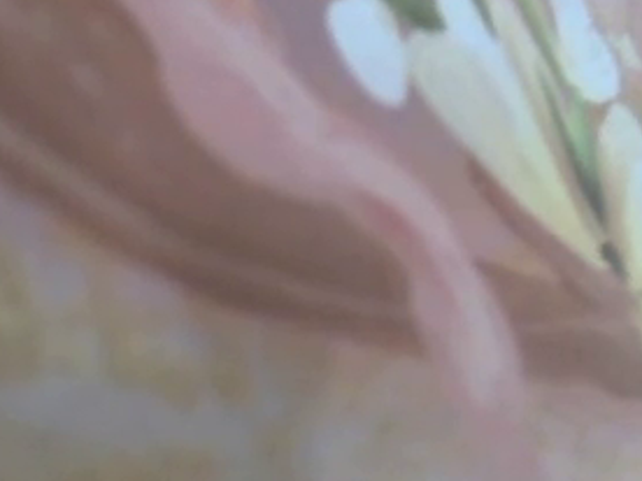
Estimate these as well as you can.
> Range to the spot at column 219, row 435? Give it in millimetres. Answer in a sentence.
Looking through the camera, the spot at column 219, row 435 is about 85 mm away.
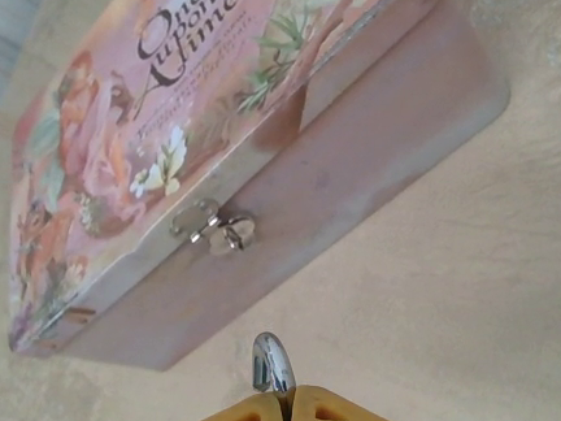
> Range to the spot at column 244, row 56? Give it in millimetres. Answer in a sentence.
Looking through the camera, the spot at column 244, row 56 is about 197 mm away.
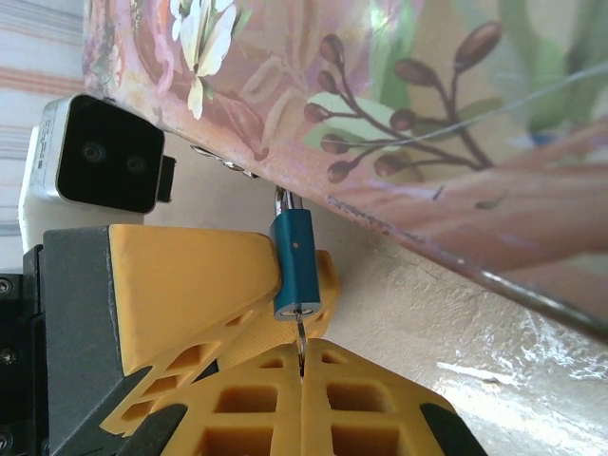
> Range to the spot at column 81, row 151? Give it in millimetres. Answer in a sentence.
Looking through the camera, the spot at column 81, row 151 is about 140 mm away.
